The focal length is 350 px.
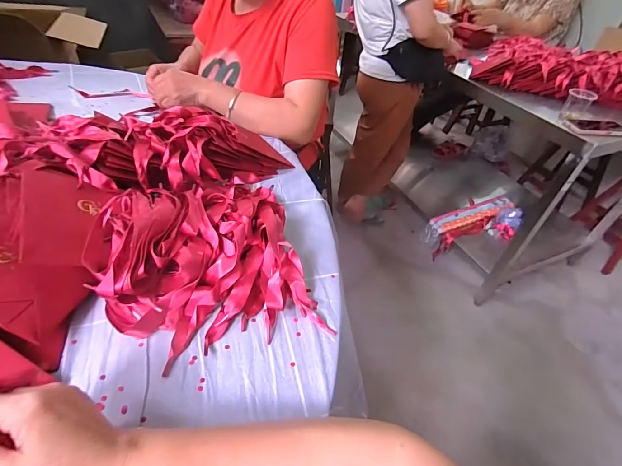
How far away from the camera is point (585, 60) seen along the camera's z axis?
1.154m

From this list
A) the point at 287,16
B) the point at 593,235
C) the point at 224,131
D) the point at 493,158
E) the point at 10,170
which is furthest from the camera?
the point at 493,158

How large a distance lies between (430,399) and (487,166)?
151.5 cm

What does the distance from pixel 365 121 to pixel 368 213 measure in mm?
559

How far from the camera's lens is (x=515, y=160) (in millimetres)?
2461

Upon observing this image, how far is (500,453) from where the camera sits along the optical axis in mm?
1118

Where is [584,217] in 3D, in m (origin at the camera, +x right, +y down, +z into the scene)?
(1.382, -0.080, 1.810)

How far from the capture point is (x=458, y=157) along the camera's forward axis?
85.93 inches

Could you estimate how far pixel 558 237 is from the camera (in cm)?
153.0

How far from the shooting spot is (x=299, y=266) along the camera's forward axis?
1.449 feet

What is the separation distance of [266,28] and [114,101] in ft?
1.268

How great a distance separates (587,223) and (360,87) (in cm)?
137.1

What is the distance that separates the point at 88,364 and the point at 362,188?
1.485 m

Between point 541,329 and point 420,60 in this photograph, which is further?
point 541,329

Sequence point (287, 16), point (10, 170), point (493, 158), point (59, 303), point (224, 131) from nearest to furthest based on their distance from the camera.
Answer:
point (59, 303) → point (10, 170) → point (224, 131) → point (287, 16) → point (493, 158)

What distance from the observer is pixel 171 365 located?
0.360 metres

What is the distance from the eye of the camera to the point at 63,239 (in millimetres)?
394

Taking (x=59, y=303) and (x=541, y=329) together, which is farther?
(x=541, y=329)

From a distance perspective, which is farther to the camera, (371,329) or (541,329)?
(541,329)

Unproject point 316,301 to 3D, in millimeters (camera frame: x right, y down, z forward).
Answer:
(6, 86, 434)

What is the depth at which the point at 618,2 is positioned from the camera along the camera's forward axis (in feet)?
6.000

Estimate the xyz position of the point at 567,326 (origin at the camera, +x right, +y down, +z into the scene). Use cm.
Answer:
(106.8, 39.1, 149.0)

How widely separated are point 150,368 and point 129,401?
34 millimetres
